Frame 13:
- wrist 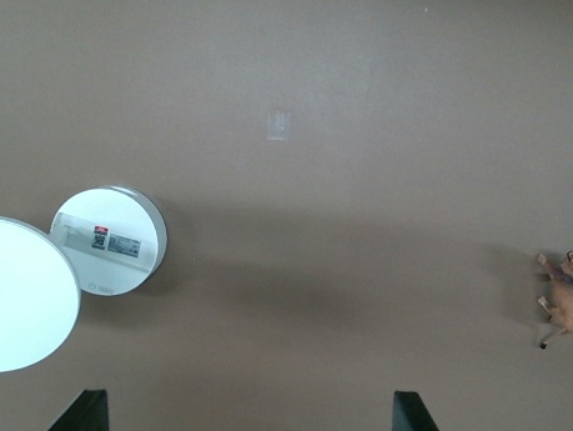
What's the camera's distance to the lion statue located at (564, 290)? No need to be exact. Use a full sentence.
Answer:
The z-distance from the camera to the lion statue located at (564, 290) is 507mm.
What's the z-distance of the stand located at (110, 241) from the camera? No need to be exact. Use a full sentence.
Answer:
The estimated depth of the stand located at (110, 241) from the camera is 518mm.
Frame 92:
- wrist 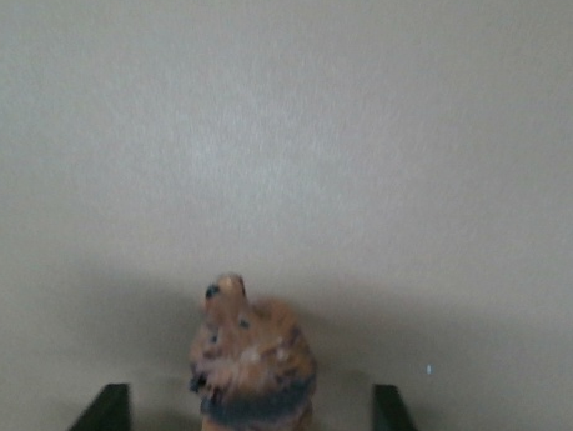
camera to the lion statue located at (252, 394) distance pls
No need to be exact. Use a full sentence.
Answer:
The depth of the lion statue located at (252, 394) is 118mm.
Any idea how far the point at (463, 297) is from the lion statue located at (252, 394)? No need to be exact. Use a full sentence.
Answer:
The Euclidean distance from the point at (463, 297) to the lion statue located at (252, 394) measures 100mm.
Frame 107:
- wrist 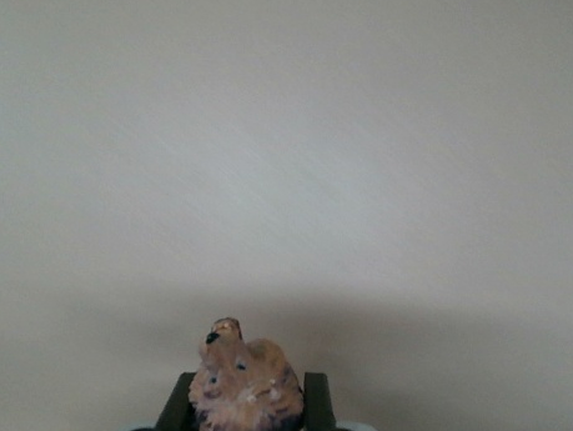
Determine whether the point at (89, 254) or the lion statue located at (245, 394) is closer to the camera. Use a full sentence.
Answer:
In the depth comparison of the point at (89, 254) and the lion statue located at (245, 394), the closer one is the lion statue located at (245, 394).
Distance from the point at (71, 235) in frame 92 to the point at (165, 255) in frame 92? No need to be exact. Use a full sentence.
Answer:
Taking depth into account, the point at (165, 255) in frame 92 and the point at (71, 235) in frame 92 are 37mm apart.
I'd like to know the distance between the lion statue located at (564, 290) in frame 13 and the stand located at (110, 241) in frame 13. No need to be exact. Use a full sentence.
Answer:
The vector from the lion statue located at (564, 290) in frame 13 to the stand located at (110, 241) in frame 13 has a length of 485mm.
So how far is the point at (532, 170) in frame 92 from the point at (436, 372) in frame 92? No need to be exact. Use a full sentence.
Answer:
The distance separating the point at (532, 170) in frame 92 and the point at (436, 372) in frame 92 is roughly 85mm.
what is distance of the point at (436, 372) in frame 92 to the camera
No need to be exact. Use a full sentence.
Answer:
The estimated depth of the point at (436, 372) in frame 92 from the camera is 182mm.
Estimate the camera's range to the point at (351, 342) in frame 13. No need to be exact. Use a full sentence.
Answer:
Seen from the camera, the point at (351, 342) in frame 13 lies at a depth of 568mm.
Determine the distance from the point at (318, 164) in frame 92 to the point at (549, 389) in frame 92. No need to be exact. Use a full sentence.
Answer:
The point at (318, 164) in frame 92 and the point at (549, 389) in frame 92 sit about 122mm from each other.
